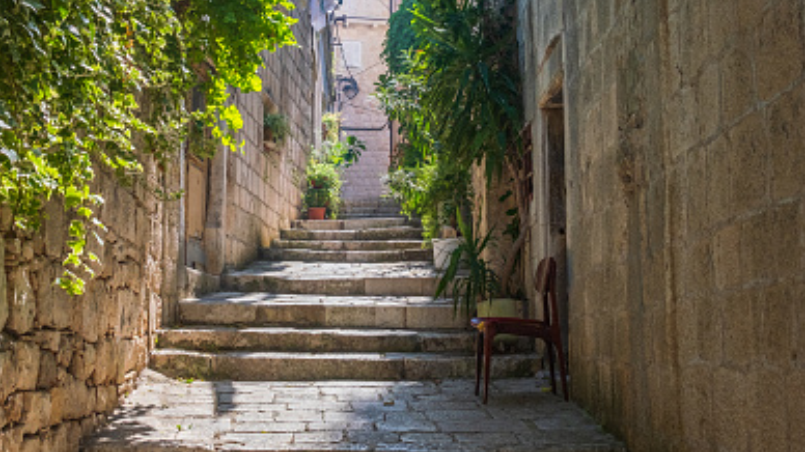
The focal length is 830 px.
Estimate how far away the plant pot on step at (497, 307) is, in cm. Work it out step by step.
Opposite edges: (476, 307), (523, 307)
True size: about 33.9 cm
Size in the image = 523 - 476 = 47 px
Depth = focal length * true size / size in the image = 830 * 33.9 / 47 = 598.7 cm
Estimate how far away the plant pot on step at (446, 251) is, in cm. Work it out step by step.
Opposite edges: (442, 238), (442, 270)
True size: about 30.4 cm
Size in the image = 270 - 238 = 32 px
Depth = focal length * true size / size in the image = 830 * 30.4 / 32 = 788.5 cm
